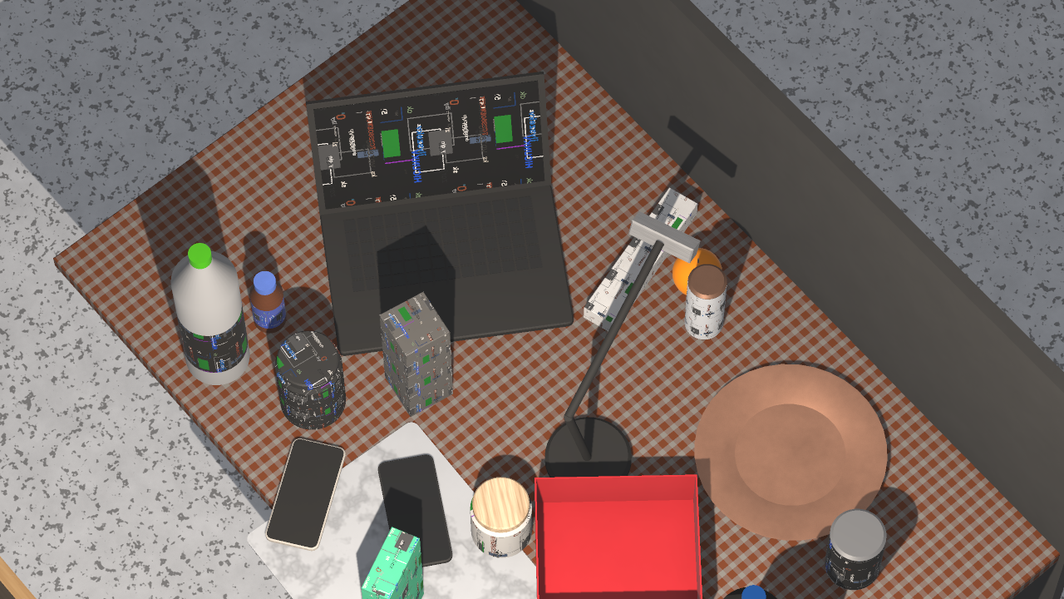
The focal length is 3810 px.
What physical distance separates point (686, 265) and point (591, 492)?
1.159ft

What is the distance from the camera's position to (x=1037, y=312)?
609.6cm

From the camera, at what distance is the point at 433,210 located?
5299 mm

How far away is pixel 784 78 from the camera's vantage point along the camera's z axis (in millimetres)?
6287

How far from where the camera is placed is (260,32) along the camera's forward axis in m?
6.327

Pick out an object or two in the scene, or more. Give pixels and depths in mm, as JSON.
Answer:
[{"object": "jar", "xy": [310, 380], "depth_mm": 5044}]

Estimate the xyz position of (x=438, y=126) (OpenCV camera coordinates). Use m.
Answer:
(-0.128, -0.238, 5.217)

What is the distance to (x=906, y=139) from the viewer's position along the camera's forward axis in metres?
6.236

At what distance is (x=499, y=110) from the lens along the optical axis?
5.213 m

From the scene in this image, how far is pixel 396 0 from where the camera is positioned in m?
6.354

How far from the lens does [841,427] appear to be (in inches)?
203.11

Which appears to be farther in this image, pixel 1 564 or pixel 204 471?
pixel 204 471

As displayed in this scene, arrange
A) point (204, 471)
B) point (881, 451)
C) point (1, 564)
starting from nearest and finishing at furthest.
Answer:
point (1, 564), point (881, 451), point (204, 471)

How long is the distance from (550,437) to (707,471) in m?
0.217

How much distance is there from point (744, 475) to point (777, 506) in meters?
0.063

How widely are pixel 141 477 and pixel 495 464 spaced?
3.296ft

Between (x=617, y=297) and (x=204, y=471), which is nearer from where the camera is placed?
(x=617, y=297)

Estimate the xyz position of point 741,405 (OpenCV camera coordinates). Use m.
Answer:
(0.285, 0.144, 5.169)
